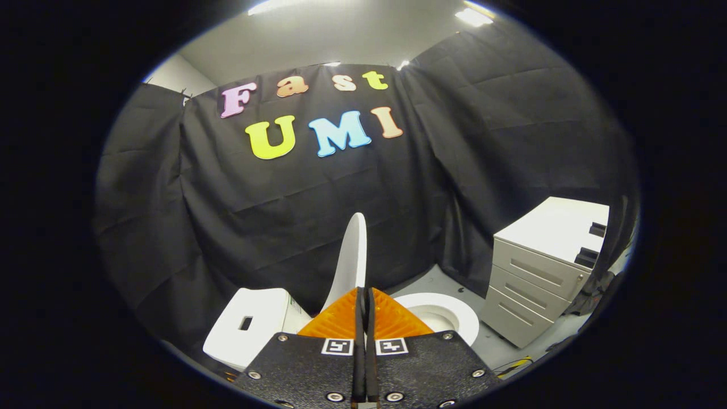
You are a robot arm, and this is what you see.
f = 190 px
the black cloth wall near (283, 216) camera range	0.944 meters
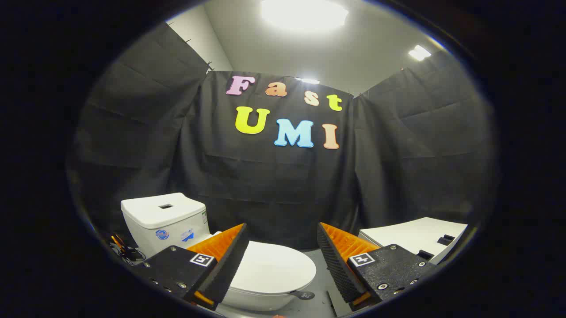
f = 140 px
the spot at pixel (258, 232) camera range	1.034 meters
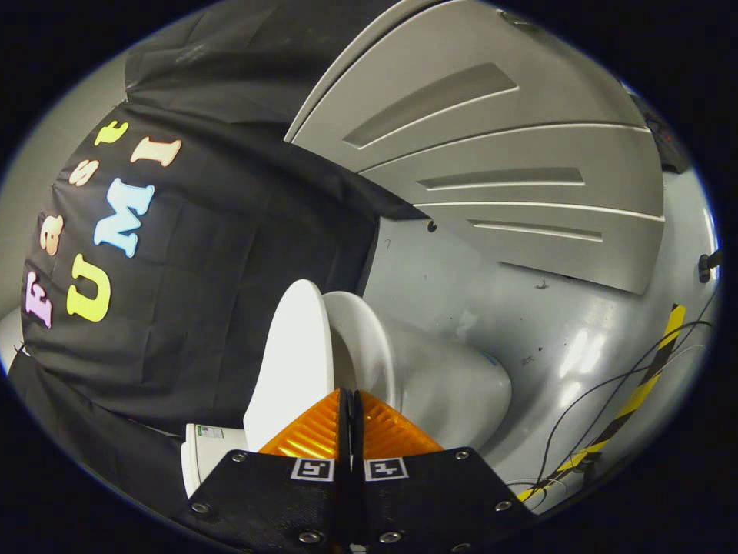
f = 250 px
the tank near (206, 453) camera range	0.287 meters
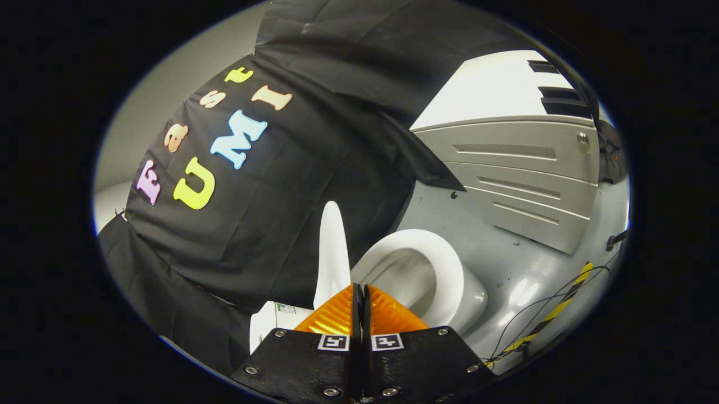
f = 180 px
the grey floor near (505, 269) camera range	0.488 meters
